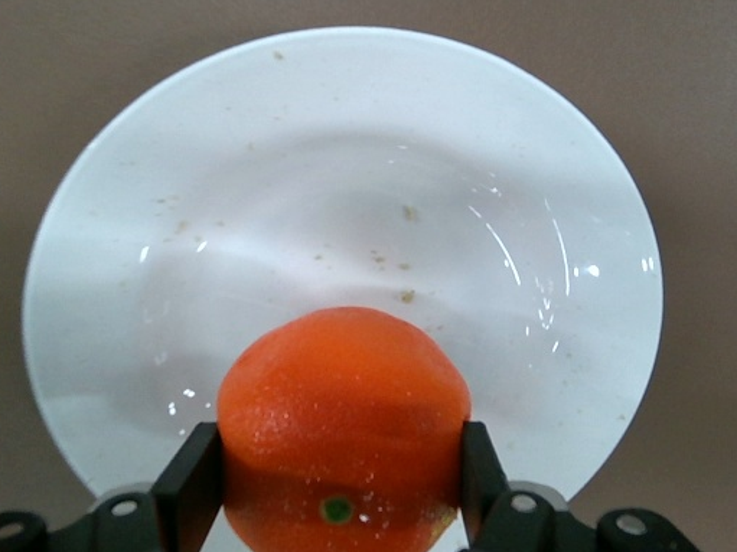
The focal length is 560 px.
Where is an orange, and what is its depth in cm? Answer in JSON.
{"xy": [343, 437], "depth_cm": 13.5}
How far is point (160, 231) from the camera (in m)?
0.199
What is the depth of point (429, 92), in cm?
18.0
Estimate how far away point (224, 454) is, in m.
0.146
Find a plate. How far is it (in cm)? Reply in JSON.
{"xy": [185, 245], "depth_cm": 20.4}
